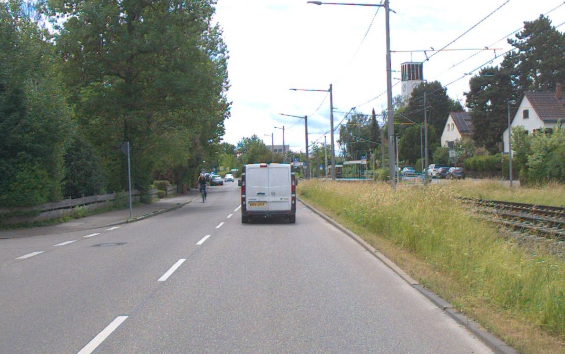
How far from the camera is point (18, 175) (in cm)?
2637

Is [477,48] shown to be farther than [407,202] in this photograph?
Yes

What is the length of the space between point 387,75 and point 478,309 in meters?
27.6

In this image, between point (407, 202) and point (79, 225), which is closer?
point (407, 202)

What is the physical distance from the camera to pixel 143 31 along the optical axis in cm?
4001

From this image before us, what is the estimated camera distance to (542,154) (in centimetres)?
5935

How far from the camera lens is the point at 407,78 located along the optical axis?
35.4 meters

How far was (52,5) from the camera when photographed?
140 feet

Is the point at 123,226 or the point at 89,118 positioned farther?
the point at 89,118

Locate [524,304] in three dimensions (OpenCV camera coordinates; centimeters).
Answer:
(266, 133, 837)

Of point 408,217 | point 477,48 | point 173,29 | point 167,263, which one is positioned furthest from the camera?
point 173,29

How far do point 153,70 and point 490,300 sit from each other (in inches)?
1296

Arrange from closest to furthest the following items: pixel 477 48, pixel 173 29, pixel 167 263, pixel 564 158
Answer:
pixel 167 263 → pixel 477 48 → pixel 173 29 → pixel 564 158

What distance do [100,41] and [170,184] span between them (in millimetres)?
21674

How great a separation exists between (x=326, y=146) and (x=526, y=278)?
69.5 metres

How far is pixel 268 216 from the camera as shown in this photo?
81.3 ft

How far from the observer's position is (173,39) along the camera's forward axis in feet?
128

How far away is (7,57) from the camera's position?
91.2 feet

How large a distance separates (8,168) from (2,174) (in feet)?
1.18

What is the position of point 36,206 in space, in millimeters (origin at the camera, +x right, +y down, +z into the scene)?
(-8631, 979, 27031)

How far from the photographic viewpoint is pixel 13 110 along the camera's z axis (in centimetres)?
2768

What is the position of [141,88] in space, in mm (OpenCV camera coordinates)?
(-7811, -4675, 42649)

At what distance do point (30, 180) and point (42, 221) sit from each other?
147cm
